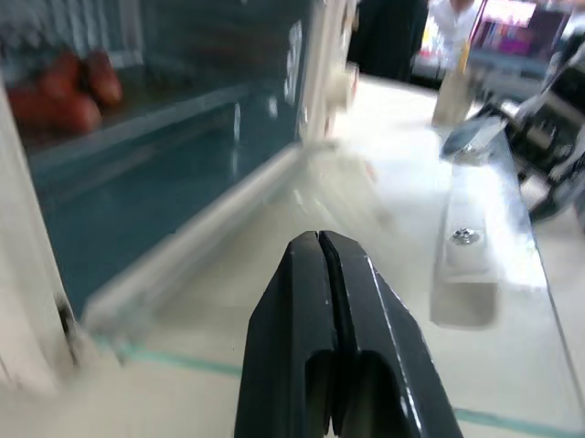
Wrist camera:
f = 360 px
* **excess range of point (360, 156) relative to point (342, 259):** 13in
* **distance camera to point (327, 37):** 12in
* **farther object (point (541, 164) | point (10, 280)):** point (541, 164)
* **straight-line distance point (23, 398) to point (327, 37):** 12in
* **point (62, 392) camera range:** 6in
